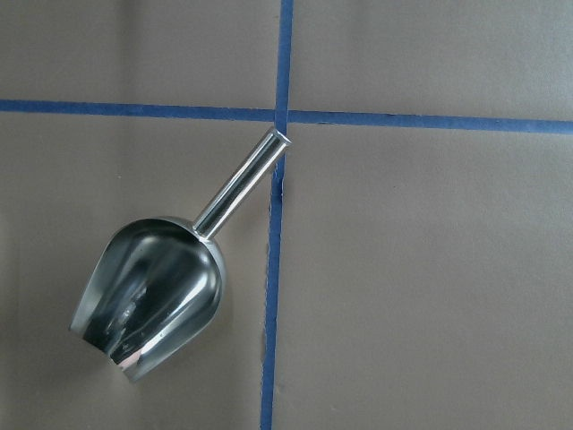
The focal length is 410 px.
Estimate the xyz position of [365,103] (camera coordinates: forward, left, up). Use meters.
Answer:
(0.338, -0.064, 0.090)

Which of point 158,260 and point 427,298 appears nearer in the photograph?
point 158,260

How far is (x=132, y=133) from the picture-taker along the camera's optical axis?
347mm

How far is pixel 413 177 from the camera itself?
34.0 cm

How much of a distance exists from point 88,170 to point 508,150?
0.348 m

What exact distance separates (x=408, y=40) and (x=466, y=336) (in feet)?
0.811

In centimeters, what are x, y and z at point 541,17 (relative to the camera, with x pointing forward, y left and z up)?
(32.9, -20.3, 15.7)

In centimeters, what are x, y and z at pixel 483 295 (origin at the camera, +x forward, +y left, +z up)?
(34.2, -16.2, -6.7)

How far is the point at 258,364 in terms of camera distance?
35.2cm

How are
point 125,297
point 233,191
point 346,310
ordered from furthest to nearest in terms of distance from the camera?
point 346,310
point 125,297
point 233,191

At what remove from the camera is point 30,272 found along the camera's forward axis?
35.7 centimetres

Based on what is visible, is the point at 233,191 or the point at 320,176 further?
the point at 320,176

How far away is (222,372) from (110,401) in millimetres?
102

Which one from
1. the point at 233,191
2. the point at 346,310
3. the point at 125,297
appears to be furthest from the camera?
the point at 346,310

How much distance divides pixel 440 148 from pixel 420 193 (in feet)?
0.131

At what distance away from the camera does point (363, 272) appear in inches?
13.58

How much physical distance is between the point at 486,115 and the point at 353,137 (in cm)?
10.9

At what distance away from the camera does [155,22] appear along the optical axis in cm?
34.2

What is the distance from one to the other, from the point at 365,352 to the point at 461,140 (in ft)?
0.631

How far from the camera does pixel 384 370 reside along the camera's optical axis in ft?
1.140

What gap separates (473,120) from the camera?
33.5 centimetres

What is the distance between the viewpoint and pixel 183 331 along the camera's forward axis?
1.056ft
